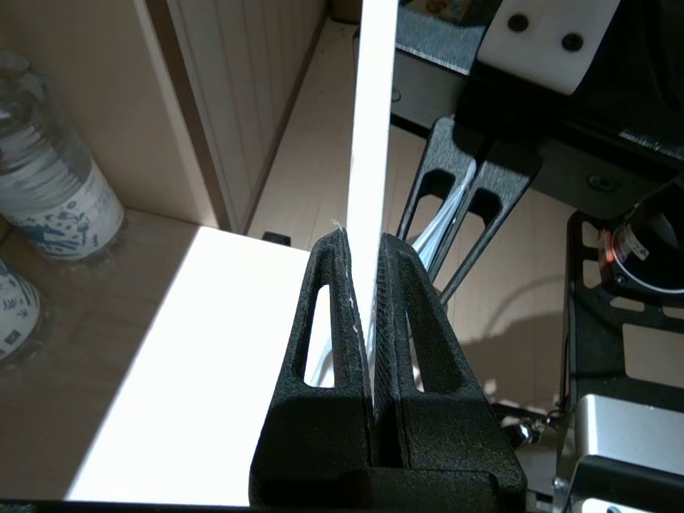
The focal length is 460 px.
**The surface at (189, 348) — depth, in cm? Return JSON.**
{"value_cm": 32.1}

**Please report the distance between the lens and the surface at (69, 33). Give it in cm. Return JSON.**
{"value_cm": 23.9}

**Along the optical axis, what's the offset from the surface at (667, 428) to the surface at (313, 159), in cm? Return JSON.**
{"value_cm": 111.6}

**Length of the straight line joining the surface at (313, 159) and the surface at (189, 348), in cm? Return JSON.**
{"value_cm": 124.3}

